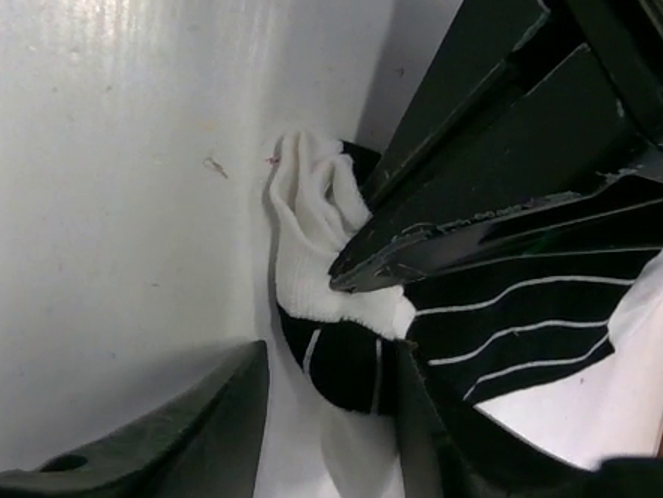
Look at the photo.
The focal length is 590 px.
- In three-dimensional space, how far apart are the point at x=221, y=449 and the point at x=654, y=447 in m? No need to be exact. Digits only.
= 0.29
- Estimate the camera's range to the point at x=221, y=449. [m] No need to be exact. Digits only.
= 0.10
- Say how far the point at x=393, y=21 is from the point at x=107, y=266. [m] No need to be exact. Digits only.
= 0.09
